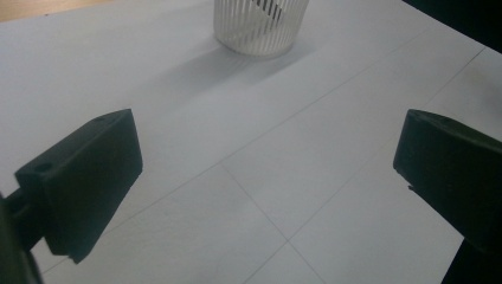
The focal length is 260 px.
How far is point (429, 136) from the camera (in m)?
0.074
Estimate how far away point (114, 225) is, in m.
0.198
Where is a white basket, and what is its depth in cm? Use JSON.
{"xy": [257, 24], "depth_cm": 29.9}
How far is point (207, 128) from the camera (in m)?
0.266
